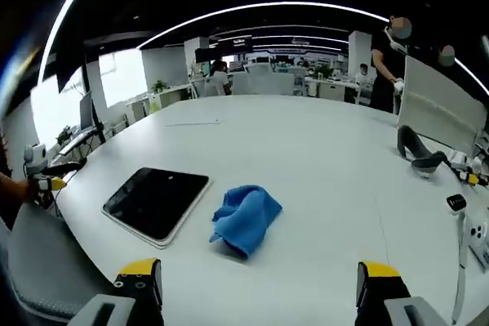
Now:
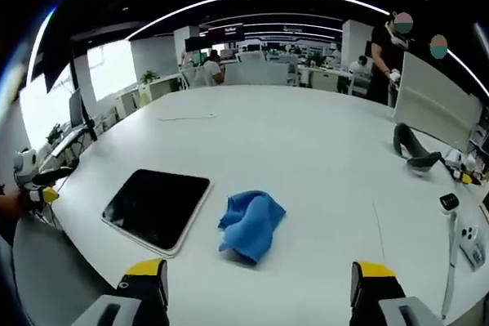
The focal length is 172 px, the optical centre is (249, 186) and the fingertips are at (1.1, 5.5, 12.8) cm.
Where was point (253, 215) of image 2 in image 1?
[246, 208]
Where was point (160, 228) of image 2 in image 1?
[155, 220]
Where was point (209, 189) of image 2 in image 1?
[207, 185]
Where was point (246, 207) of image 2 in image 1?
[241, 201]
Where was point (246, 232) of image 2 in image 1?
[238, 223]
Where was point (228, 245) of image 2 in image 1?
[218, 235]
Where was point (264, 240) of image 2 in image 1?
[256, 233]
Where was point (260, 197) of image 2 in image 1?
[255, 191]
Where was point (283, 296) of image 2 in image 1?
[277, 295]
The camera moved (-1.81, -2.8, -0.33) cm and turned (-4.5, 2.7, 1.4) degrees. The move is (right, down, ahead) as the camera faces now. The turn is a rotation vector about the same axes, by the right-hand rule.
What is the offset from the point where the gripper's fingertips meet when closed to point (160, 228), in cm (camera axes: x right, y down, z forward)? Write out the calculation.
In image 1: (155, 220)
Lens distortion: significant, but it mostly cancels in the depth
Without the rotation = (155, 220) rotated by (4.5, -2.7, -1.4) degrees = (146, 209)
Disparity in y = 209 - 228 = -19 px
Pixels from centre = 209 - 186 = 23 px
Depth = (focal length * move down - pixels from centre * move ahead) / disparity = (172 * (-2.8) - 23 * (-0.33)) / (-19) = (-481.6 - (-7.59)) / (-19) = -474.01 / (-19) = 24.9 cm
Right of the camera: about -14.7 cm
Down from the camera: about 6.9 cm
From the fingertips = (right, down, depth) - fingertips = (-14.7, 6.9, 24.9) - (1.1, 5.5, 12.8) = (-15.8, 1.4, 12.1) cm
Would closing now pinch that exact spot? no
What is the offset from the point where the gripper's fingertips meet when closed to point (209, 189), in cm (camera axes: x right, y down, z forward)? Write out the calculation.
In image 1: (207, 185)
Lens distortion: small
Without the rotation = (207, 185) rotated by (4.5, -2.7, -1.4) degrees = (198, 173)
Disparity in y = 173 - 189 = -16 px
Pixels from centre = 173 - 186 = -13 px
Depth = (focal length * move down - pixels from centre * move ahead) / disparity = (172 * (-2.8) - (-13) * (-0.33)) / (-16) = (-481.6 - 4.29) / (-16) = -485.89 / (-16) = 30.4 cm
Right of the camera: about -7.3 cm
Down from the camera: about 0.5 cm
From the fingertips = (right, down, depth) - fingertips = (-7.3, 0.5, 30.4) - (1.1, 5.5, 12.8) = (-8.4, -5.0, 17.6) cm
Would closing now pinch that exact spot? no
